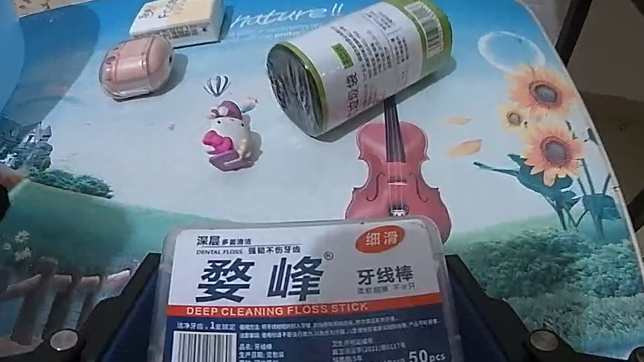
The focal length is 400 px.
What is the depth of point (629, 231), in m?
0.147
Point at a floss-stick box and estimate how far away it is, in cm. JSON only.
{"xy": [308, 310], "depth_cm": 9.2}
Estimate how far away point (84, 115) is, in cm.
23.4
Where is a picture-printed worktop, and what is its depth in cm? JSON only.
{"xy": [531, 199], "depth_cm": 16.7}
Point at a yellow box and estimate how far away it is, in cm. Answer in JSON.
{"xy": [179, 16], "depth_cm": 25.8}
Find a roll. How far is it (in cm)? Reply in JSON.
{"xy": [361, 63], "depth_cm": 18.0}
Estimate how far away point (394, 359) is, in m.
0.083
